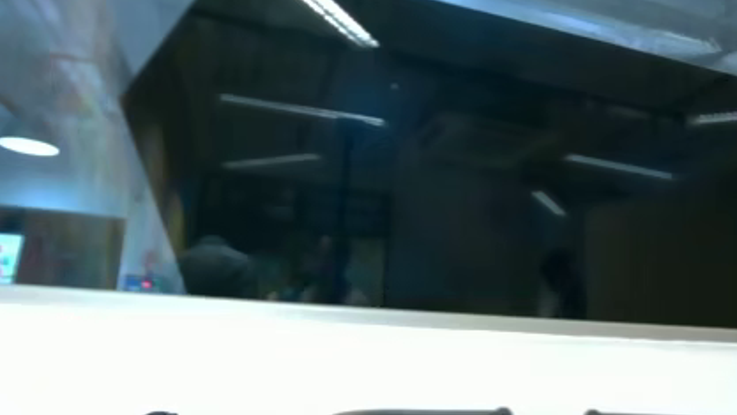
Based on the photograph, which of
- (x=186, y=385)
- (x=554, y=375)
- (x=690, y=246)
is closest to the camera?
(x=186, y=385)

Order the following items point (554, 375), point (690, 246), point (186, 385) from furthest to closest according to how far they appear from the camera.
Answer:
point (690, 246) > point (554, 375) > point (186, 385)

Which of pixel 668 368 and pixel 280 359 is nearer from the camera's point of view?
pixel 280 359

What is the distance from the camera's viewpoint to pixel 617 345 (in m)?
0.69

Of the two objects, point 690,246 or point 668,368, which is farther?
point 690,246

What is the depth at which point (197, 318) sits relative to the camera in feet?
1.93

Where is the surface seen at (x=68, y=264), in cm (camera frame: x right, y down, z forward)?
(-30.3, 5.9, 62.9)

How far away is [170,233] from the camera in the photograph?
66.8cm

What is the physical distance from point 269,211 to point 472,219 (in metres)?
0.27

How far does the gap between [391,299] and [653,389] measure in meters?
0.36

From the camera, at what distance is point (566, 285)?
0.77m

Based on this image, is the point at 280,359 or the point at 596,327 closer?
the point at 280,359

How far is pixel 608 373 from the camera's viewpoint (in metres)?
0.67

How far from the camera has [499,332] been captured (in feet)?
2.16

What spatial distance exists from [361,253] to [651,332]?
0.40 meters

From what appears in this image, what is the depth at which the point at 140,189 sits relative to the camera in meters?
0.67

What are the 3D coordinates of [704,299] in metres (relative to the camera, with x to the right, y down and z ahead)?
(0.523, 0.142, 0.825)

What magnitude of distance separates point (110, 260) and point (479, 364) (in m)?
0.41

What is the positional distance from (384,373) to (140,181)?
0.34 m

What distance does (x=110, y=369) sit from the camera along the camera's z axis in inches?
22.14

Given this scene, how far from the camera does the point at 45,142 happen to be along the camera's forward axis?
2.168ft

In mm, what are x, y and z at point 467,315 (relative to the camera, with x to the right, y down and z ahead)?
(120, 130, 678)

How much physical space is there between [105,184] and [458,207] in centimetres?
41.7
